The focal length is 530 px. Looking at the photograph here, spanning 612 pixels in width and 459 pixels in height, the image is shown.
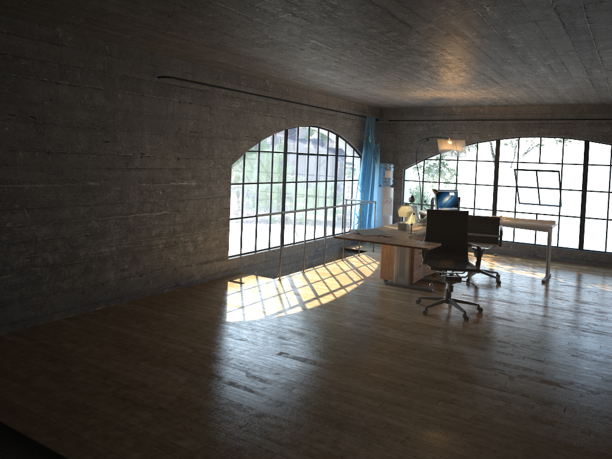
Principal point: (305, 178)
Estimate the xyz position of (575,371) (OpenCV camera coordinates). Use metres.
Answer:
(1.99, 1.43, 3.90)

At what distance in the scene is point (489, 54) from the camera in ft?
15.9

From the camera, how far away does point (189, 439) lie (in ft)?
9.07

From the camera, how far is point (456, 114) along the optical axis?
30.8 feet

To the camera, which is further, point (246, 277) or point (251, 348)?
point (246, 277)

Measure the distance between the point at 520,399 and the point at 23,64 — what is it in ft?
14.5

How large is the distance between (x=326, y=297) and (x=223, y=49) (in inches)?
111

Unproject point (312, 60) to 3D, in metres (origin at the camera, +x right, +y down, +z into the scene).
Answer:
(0.07, -1.22, 5.47)

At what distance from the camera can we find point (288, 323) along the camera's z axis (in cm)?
477

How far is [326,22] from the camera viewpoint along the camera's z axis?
393 centimetres

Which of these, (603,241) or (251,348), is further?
(603,241)

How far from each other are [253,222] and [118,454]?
3393 cm

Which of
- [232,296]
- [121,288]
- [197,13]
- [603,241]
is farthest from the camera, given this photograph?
[603,241]

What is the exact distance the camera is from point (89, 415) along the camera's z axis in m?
2.97

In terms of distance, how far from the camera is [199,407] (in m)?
3.12

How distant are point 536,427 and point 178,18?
362 cm

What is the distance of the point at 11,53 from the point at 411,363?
3.92m

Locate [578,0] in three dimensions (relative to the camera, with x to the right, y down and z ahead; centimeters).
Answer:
(165, -108, 320)

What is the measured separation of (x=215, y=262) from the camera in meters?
6.35

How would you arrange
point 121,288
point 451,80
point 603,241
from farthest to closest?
1. point 603,241
2. point 451,80
3. point 121,288

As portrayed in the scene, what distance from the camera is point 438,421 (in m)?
3.07

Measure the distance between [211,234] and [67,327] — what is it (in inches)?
83.6

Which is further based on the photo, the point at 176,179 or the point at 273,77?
the point at 273,77
